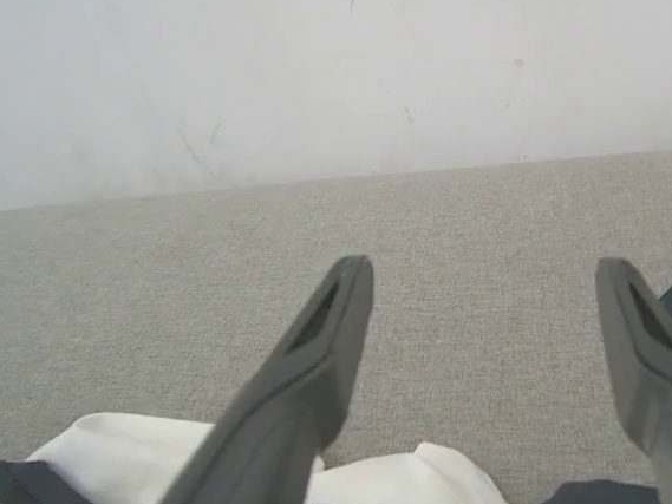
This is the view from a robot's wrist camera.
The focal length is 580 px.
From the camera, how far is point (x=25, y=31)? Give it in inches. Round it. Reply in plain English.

Maybe 27 inches.

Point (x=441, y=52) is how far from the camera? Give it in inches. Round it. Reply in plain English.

It's about 22 inches away.

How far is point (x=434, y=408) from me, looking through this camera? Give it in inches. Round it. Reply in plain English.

The camera is 11 inches from point (x=434, y=408).

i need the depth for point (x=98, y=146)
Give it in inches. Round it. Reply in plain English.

30 inches, roughly.

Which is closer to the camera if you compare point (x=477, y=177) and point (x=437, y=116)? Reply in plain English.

Point (x=477, y=177) is nearer.

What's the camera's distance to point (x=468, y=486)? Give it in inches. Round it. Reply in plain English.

Maybe 9 inches.

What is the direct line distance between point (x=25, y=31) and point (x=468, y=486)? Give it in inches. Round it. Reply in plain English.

That's roughly 26 inches.

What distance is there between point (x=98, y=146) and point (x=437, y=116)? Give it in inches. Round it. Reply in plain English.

Estimated: 16 inches.

